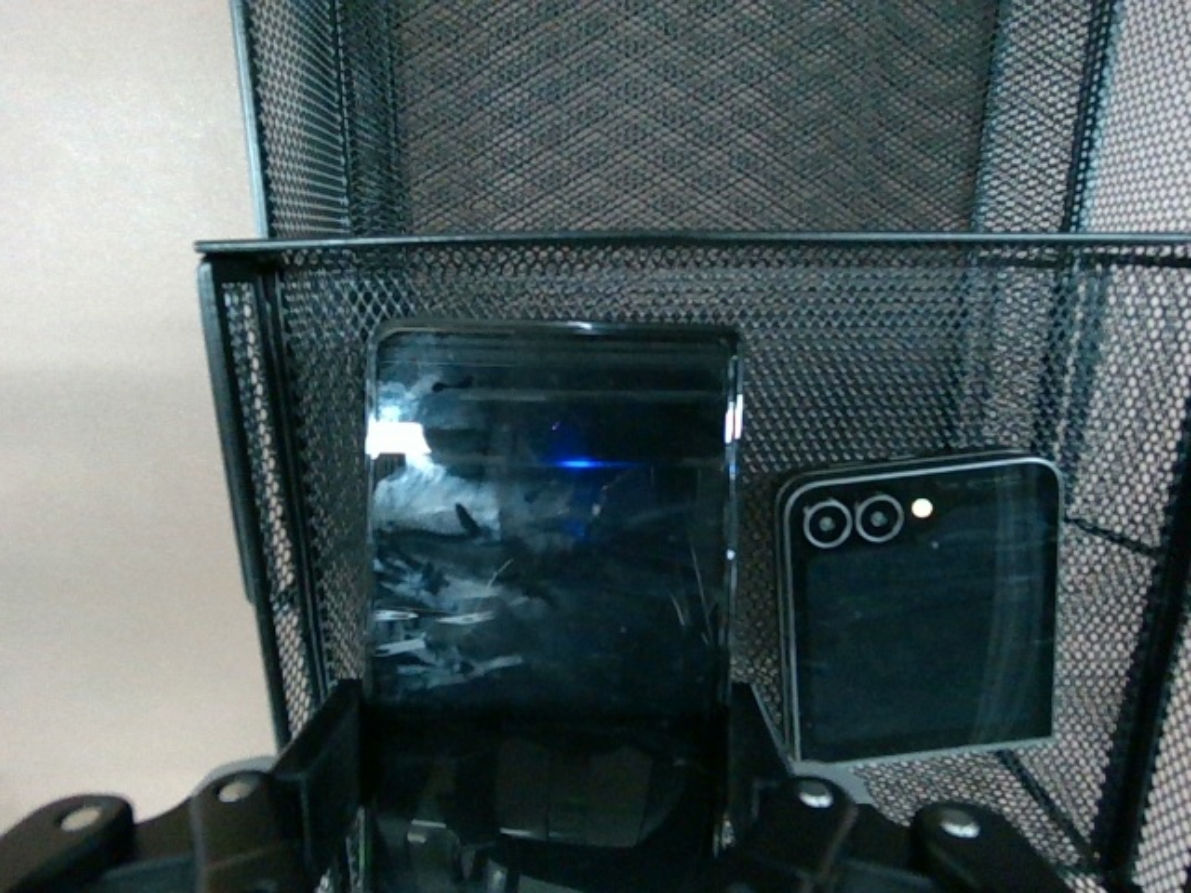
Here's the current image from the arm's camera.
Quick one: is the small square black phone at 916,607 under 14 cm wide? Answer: yes
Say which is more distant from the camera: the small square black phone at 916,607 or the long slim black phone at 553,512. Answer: the small square black phone
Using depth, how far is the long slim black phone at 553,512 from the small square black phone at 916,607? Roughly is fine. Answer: 10 cm
